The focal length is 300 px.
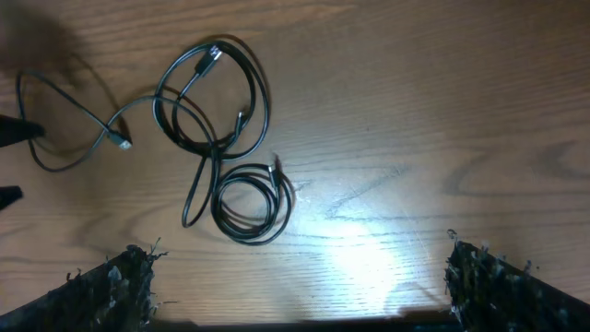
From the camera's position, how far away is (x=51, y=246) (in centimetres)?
47.4

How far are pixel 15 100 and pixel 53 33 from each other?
11.9cm

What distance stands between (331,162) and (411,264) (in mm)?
160

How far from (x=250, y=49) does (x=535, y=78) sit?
0.977 feet

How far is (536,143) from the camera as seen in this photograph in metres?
0.31

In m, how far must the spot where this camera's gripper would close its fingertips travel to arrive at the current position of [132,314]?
0.05

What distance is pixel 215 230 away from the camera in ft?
1.34

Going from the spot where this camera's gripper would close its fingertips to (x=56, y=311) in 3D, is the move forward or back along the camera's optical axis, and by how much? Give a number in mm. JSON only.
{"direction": "back", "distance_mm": 31}

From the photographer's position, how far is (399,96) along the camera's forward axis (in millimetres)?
324

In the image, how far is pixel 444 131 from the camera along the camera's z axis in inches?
12.71

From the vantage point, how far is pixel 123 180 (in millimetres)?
418

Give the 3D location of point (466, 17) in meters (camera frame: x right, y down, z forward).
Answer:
(0.174, -0.146, 0.294)

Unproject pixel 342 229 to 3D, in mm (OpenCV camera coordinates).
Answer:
(63, 80, 372)

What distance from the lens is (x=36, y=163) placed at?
17.37 inches

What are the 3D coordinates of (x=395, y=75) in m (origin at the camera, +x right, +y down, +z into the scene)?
(0.111, -0.096, 0.319)

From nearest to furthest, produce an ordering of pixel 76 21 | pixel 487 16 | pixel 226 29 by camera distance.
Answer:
pixel 487 16 → pixel 226 29 → pixel 76 21

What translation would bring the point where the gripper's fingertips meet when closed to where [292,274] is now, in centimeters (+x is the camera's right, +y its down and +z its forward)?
(0.1, 11.3, 30.6)

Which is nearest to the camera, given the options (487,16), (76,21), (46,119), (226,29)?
(487,16)

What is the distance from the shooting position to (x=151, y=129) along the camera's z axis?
39.1cm

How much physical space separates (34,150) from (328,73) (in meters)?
0.44

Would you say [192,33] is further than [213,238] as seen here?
No

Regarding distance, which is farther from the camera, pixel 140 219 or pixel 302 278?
pixel 140 219

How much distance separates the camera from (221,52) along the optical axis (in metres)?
0.35

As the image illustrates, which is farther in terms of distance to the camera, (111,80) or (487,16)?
(111,80)

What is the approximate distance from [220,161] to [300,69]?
0.494ft

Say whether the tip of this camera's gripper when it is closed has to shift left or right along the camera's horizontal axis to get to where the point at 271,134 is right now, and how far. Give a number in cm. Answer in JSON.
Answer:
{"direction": "left", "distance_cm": 2.5}

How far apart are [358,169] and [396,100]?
8.8 centimetres
